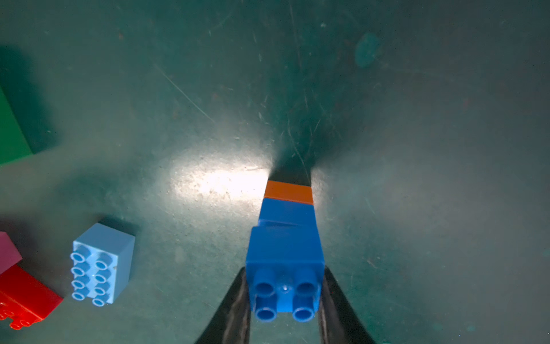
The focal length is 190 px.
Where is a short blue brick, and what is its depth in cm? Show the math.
Pixel: (104, 247)
Edge pixels: (93, 304), (106, 226)
Size in pixels = sqrt((106 - 93)^2 + (304 - 226)^2) = 79 px
True size ≈ 6.8 cm
Distance = focal length * true size / size in pixels = 190 * 6.8 / 79 = 16.4 cm
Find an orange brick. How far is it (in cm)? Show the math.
Pixel: (283, 191)
Edge pixels: (265, 188), (312, 195)
Size in pixels = sqrt((312 - 265)^2 + (195 - 188)^2) = 48 px
True size ≈ 3.0 cm
Distance = focal length * true size / size in pixels = 190 * 3.0 / 48 = 11.9 cm
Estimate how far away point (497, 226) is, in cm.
14.4
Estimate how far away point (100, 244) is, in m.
0.151
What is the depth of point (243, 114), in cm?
12.2
